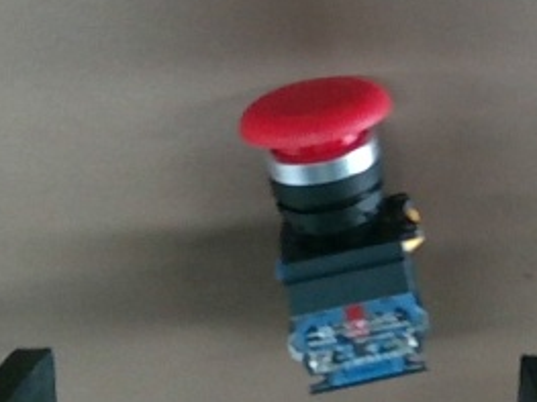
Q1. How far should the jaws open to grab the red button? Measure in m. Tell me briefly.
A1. Just about 0.035 metres.

